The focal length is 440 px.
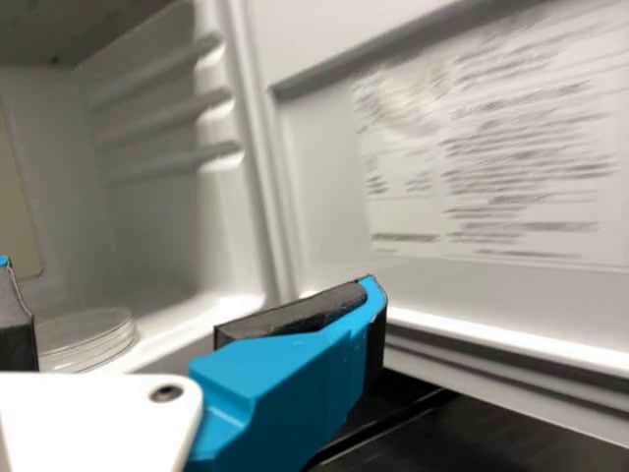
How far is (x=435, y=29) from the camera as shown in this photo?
23.5 centimetres

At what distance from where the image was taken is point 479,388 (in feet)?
0.861

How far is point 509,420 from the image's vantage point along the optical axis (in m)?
0.297

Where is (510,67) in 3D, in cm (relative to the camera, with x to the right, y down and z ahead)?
(9.3, -7.7, 20.8)

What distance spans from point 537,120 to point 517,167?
0.023 metres

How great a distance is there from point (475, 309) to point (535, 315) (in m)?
0.036

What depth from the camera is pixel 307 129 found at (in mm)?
343

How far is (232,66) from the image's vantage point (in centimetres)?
39.0

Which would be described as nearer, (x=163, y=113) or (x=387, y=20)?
(x=387, y=20)

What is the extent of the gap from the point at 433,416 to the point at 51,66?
22.44 inches

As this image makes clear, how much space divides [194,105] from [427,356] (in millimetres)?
318

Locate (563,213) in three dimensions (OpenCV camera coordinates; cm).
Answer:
(11.4, -0.8, 20.2)

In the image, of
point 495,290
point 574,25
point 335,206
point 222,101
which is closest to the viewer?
point 574,25

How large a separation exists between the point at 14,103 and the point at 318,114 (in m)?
0.400

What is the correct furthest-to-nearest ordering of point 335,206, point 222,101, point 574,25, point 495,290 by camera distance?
point 222,101
point 335,206
point 495,290
point 574,25

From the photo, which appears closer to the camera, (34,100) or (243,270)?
(243,270)

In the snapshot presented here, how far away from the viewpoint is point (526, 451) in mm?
266

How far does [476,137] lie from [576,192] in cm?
5.6

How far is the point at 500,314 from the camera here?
241 millimetres

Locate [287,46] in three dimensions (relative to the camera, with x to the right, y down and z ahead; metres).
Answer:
(-0.018, -0.138, 0.330)

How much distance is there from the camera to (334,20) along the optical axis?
11.25 inches

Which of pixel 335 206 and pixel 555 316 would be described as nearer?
pixel 555 316

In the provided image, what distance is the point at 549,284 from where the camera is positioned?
0.214 metres
